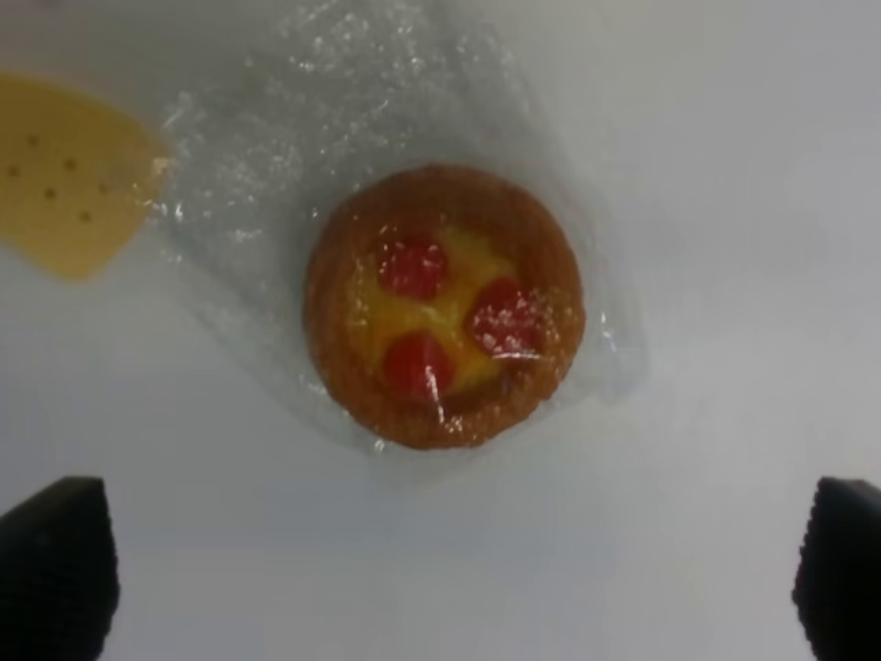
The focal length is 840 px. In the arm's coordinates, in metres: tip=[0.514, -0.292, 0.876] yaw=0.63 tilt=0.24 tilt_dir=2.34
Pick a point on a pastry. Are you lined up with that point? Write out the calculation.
Pastry: at (443, 305)
Going straight down, the gripper lands at: (452, 388)
Offset right in the image ≈ -0.003 m
Offset up in the image ≈ 0.022 m
Image right, in the arm's axes = (cos(yaw), sin(yaw)) = (cos(0.63), sin(0.63)) = (0.808, 0.589)
Image up, in the arm's axes = (-sin(yaw), cos(yaw)) = (-0.589, 0.808)
Move = offset right · image right + offset up · image up = -0.003 · (0.808, 0.589) + 0.022 · (-0.589, 0.808) = (-0.015, 0.016) m
Target = tip + move = (0.514, -0.292) + (-0.015, 0.016) = (0.499, -0.276) m
Length of the move = √((-0.015)² + 0.016²) = 0.022 m
Lined up (within 0.02 m)? 0.022 ≥ 0.02, so no
